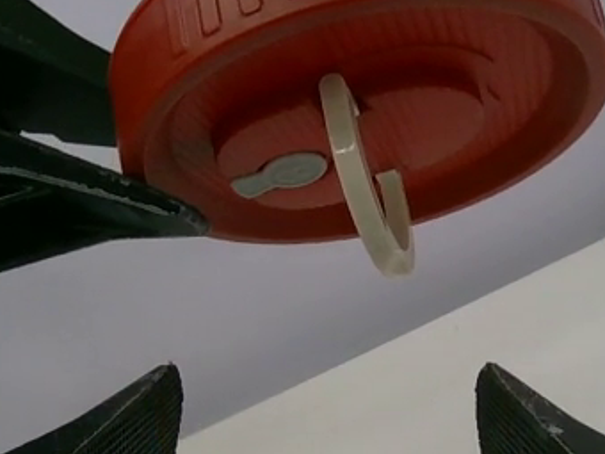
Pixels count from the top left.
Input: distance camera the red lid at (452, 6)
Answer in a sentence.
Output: Seen from the camera, the red lid lies at a depth of 12.0 centimeters.
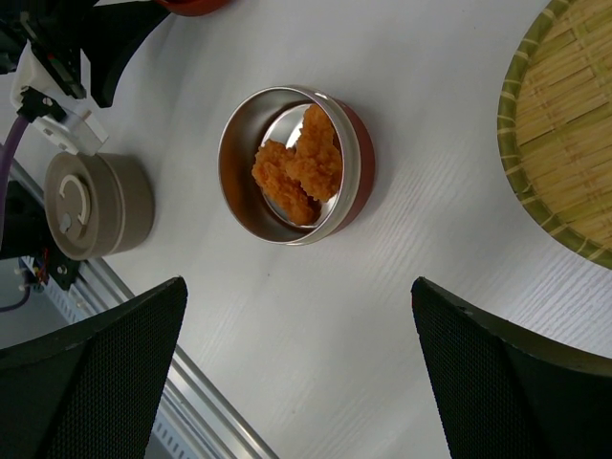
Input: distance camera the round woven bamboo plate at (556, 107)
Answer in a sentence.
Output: Seen from the camera, the round woven bamboo plate lies at a depth of 21.1 centimeters.
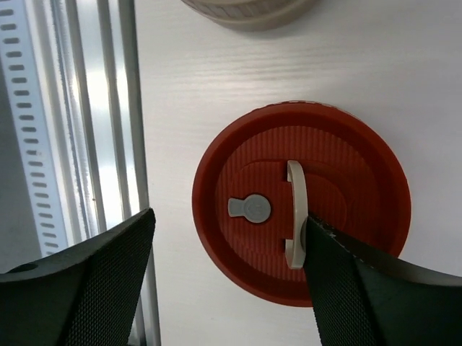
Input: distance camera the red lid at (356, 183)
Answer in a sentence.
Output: Seen from the camera, the red lid lies at a depth of 15.2 centimeters.
